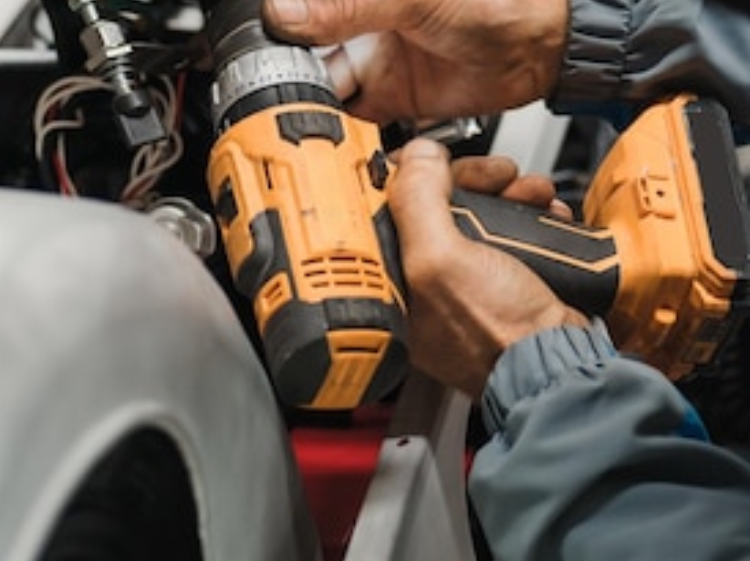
(1) Can I get the width of the yellow and black tool casing near <313, 250> in meters?
Solution: A gripper closing on the yellow and black tool casing near <313, 250> needs an opening of about 0.07 m.
(2) How far is the yellow and black tool casing near <313, 250> from me, looking through this camera in meters?
Solution: The z-distance from the camera to the yellow and black tool casing near <313, 250> is 1.32 m.
